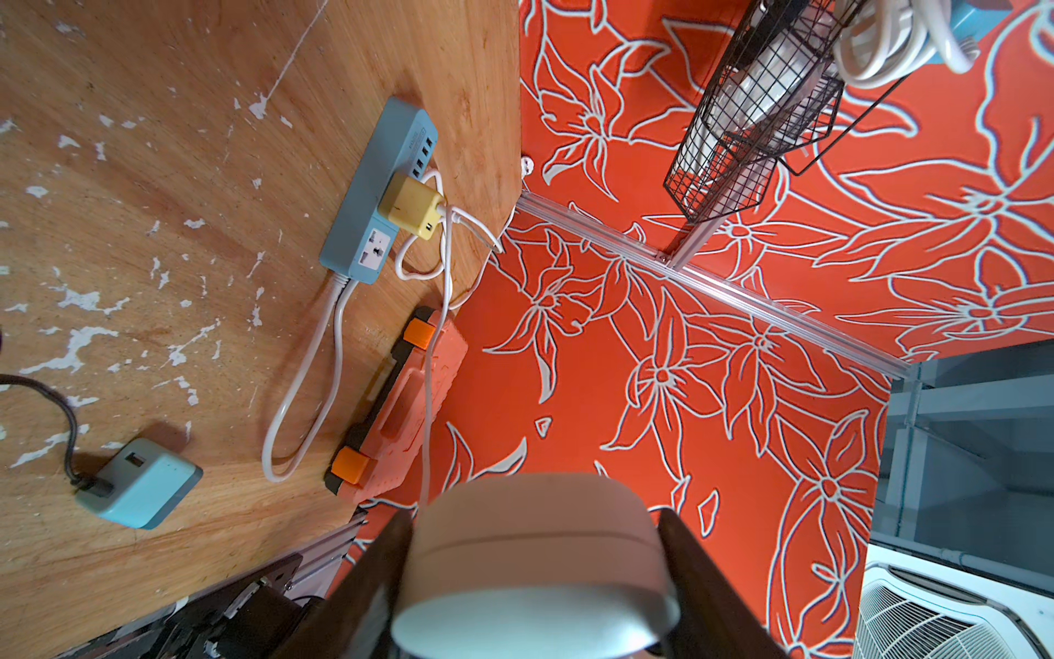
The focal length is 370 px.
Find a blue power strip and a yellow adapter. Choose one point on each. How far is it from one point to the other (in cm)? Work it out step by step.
Blue power strip: at (401, 147), depth: about 32.9 cm
Yellow adapter: at (408, 204), depth: about 32.3 cm
Gap across the image: about 5.0 cm
Depth gap = 32.9 - 32.3 = 0.6 cm
Straight-line distance = sqrt(gap across the image^2 + depth gap^2) = sqrt(5.0^2 + 0.6^2) = 5.0 cm
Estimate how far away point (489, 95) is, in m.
0.515
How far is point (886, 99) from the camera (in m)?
0.443
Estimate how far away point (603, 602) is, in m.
0.067
